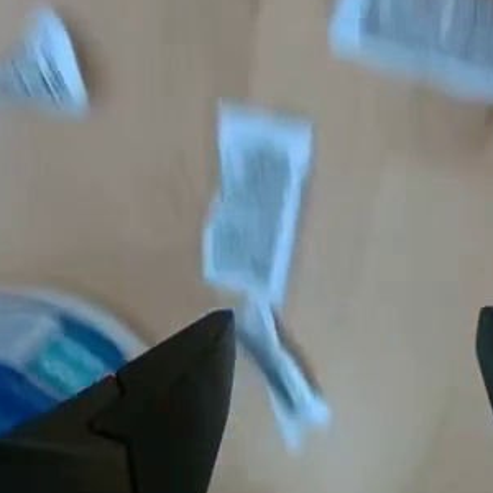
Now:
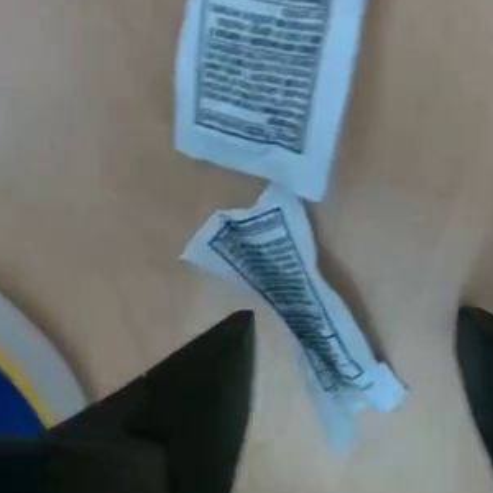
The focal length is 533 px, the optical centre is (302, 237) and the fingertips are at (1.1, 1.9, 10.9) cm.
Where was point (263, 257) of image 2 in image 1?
[248, 334]
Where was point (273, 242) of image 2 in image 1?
[253, 325]
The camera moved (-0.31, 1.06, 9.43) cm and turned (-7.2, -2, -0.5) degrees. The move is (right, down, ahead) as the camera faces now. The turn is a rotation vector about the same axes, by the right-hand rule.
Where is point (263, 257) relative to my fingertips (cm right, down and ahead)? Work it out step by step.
Match in image 1: (248, 334)
Lens distortion: small
Without the rotation = (248, 334) rotated by (7.2, 2, 0.5) degrees = (267, 265)
Disparity in y = 265 - 257 = 8 px, too small to triangulate
Estimated depth ≈ 10.8 cm
Right of the camera = (x - centre x) * depth / focal length = (263 - 302) * 10.8 / 533 = -0.8 cm
Down from the camera = (y - centre y) * depth / focal length = (257 - 237) * 10.8 / 533 = 0.4 cm
From the fingertips = (right, down, depth) - fingertips = (-0.8, 0.4, 10.8) - (1.1, 1.9, 10.9) = (-1.9, -1.5, -0.1) cm
Would closing now pinch that exact spot? maybe
